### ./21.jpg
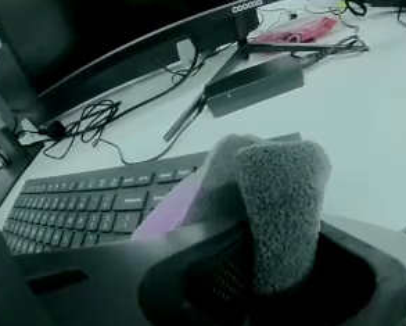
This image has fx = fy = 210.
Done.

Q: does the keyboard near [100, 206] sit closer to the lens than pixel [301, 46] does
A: yep
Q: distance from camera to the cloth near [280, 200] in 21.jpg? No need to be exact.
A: 79mm
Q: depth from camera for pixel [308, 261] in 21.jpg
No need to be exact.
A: 88mm
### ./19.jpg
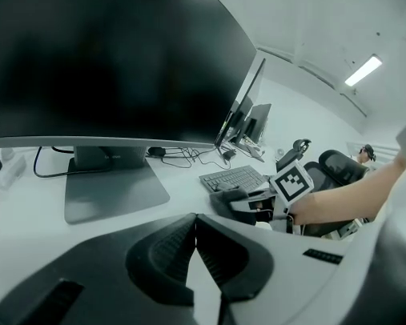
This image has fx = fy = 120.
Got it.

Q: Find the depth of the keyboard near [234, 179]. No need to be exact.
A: 464mm
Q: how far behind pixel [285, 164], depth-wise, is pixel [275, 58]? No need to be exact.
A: 1803mm
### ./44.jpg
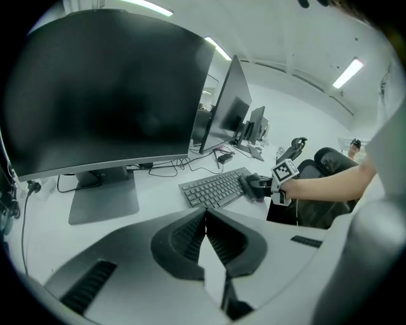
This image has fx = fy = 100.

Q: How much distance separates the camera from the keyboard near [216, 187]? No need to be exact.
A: 348mm
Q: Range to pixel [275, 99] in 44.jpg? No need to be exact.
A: 2673mm
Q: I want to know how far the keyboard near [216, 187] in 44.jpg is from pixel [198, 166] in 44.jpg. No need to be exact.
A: 170mm
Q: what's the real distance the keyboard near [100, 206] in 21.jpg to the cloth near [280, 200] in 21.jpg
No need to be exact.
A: 185mm
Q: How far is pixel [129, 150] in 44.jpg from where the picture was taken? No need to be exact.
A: 182mm
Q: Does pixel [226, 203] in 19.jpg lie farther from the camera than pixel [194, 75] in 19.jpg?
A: yep
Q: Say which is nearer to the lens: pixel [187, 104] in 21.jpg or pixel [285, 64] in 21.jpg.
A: pixel [285, 64] in 21.jpg
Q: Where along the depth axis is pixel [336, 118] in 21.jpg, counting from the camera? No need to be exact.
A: 177mm
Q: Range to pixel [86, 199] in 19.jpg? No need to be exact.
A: 165mm
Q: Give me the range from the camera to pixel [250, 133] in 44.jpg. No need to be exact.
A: 901mm
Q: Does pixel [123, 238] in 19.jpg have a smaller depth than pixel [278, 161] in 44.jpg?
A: yep
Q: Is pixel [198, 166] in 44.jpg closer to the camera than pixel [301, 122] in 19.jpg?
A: yep
